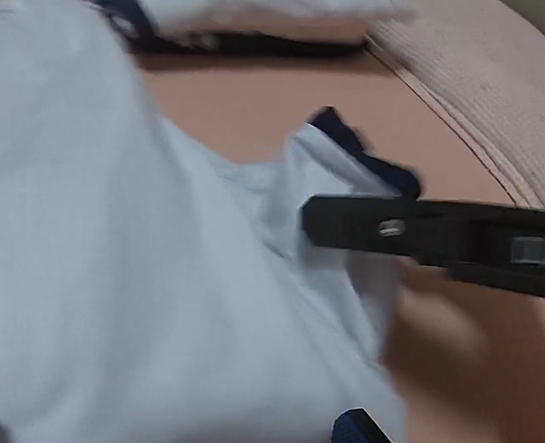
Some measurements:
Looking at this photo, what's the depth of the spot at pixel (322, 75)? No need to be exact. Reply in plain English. It's 31 cm away.
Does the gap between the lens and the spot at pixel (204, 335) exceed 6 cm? yes
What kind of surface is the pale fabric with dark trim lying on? A pinkish-tan surface
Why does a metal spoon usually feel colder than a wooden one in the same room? Metal conducts heat away from your hand faster than wood does.
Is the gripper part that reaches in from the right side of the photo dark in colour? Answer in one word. Yes
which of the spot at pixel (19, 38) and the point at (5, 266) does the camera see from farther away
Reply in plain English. The spot at pixel (19, 38) is more distant.
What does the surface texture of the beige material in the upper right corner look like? It has a fine, ribbed or woven-looking texture.
